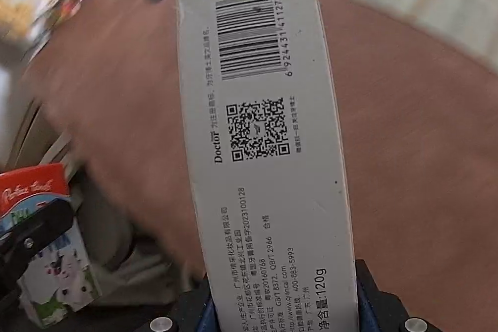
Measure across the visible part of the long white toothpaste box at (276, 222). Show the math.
Real span: about 4.6 cm
Edges: (199, 233), (349, 213)
Apparent span = sqrt((349 - 199)^2 + (233 - 213)^2) = 151 px
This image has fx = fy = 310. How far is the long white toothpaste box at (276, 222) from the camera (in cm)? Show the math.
Distance = focal length * real span / apparent span = 310 * 4.6 / 151 = 9.4 cm
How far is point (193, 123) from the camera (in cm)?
8.7
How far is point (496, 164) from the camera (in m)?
0.218
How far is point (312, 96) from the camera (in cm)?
8.6
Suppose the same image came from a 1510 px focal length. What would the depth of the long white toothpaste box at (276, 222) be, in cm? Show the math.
Distance = focal length * real span / apparent span = 1510 * 4.6 / 151 = 46.0 cm
